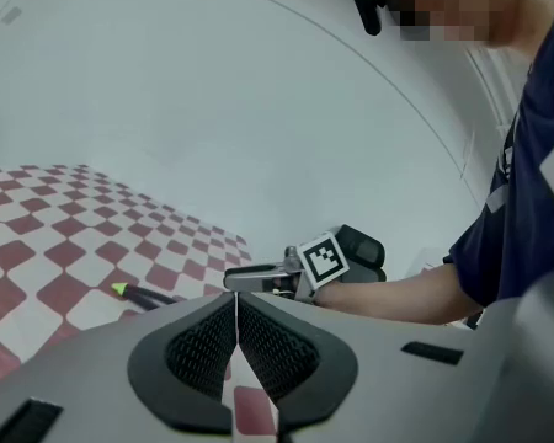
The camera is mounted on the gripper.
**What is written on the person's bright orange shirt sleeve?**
The sleeve is dark blue, not orange.

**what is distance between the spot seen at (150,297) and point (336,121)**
1.135 meters

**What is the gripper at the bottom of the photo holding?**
Nothing, its jaws look empty.

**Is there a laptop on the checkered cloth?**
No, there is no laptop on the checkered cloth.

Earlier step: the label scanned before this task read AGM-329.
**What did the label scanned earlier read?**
AGM-329

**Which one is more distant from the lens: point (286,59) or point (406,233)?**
Point (406,233)

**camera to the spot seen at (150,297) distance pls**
0.282 meters

